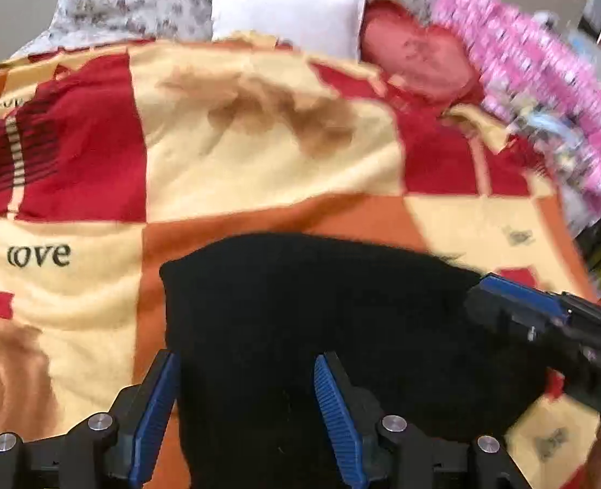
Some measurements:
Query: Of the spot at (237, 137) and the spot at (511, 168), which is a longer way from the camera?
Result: the spot at (511, 168)
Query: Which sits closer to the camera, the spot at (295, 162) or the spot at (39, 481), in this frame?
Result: the spot at (39, 481)
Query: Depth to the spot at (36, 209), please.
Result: ~212 millimeters
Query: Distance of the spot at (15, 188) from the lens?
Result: ~220 millimeters
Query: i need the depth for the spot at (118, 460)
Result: ~56 millimeters
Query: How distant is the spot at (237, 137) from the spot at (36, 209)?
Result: ~188 millimeters
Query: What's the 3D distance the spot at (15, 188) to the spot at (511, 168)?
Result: ~599 millimeters
